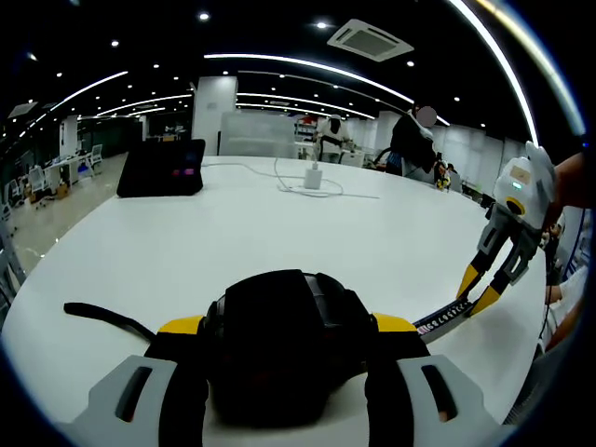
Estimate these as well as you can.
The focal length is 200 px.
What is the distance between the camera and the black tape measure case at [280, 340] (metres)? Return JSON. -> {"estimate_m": 0.066}
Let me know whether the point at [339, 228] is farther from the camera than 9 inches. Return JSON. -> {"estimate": true}
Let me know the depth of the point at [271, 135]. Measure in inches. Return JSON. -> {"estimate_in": 42.5}
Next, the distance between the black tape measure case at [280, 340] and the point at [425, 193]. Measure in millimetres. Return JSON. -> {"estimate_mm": 1052}
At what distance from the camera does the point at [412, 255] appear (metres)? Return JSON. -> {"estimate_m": 0.279}
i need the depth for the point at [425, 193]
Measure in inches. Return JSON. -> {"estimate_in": 32.9}
